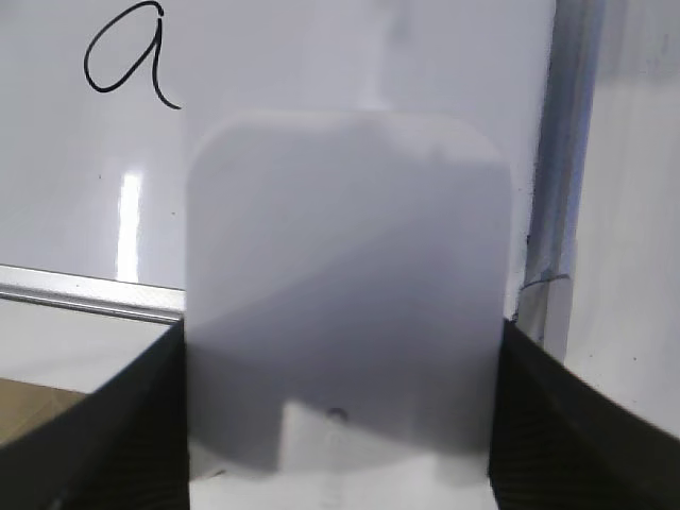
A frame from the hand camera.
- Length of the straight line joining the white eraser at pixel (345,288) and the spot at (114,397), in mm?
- roughly 49 mm
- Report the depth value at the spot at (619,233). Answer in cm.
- Looks like 22.6 cm.
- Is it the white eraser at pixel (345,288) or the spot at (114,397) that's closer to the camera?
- The spot at (114,397).
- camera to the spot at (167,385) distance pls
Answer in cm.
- It's about 9.8 cm away.
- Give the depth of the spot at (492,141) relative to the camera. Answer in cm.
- Depth: 22.5 cm.
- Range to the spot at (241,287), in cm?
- Maybe 11.4 cm.
